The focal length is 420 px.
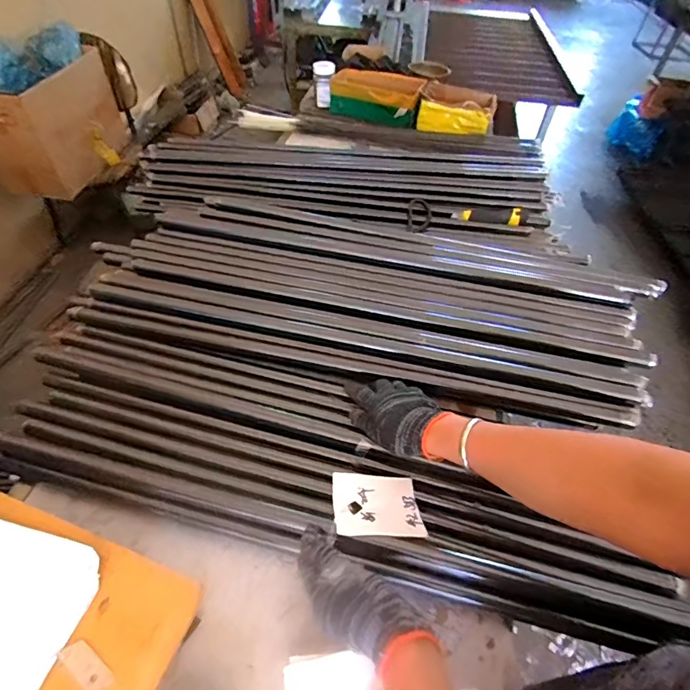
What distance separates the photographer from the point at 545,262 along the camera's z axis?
2.598 ft

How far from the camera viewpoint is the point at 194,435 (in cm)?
56.9

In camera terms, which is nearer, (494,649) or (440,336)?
(494,649)

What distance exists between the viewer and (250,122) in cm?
122.9

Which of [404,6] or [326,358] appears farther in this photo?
[404,6]

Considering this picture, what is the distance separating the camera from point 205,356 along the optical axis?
64.9cm

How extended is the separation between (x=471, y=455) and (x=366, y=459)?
0.149m

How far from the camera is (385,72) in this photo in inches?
49.73

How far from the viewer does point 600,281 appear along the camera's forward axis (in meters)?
0.747

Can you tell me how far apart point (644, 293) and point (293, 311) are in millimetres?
616

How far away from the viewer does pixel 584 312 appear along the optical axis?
2.261ft

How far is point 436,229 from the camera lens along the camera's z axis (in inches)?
35.78

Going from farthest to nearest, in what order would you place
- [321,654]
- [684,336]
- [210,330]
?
[684,336] → [210,330] → [321,654]

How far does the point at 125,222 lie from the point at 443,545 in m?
1.900

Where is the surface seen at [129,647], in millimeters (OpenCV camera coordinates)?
(-170, 239, 334)

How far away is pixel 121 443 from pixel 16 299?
62.27 inches

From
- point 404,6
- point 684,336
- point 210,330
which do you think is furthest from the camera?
point 404,6

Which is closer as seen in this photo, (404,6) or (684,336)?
(684,336)

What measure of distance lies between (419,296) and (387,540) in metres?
0.397

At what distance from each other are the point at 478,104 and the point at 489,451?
1.186 m

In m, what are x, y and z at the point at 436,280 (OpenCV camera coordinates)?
(0.157, -0.110, 0.728)

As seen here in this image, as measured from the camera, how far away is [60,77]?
5.094 feet

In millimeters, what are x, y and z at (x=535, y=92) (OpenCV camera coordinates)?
(759, -1007, 1690)
